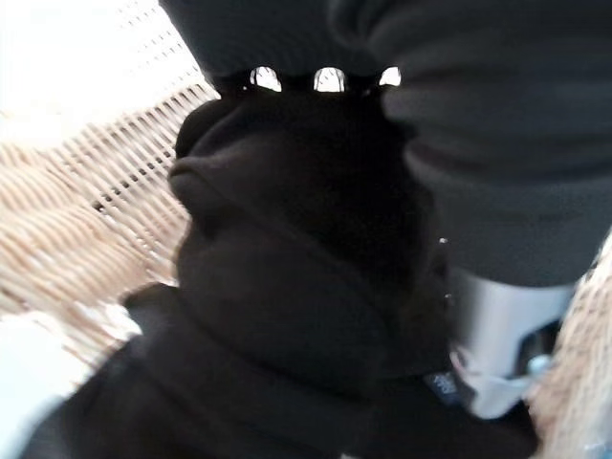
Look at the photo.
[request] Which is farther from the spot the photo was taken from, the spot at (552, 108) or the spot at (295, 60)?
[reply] The spot at (295, 60), by depth.
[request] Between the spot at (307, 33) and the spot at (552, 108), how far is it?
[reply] That's roughly 2.0 inches.
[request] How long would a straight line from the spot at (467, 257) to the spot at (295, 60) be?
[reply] About 2.5 inches, straight-line.
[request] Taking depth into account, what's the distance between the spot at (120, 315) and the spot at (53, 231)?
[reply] Roughly 2.4 inches in a straight line.
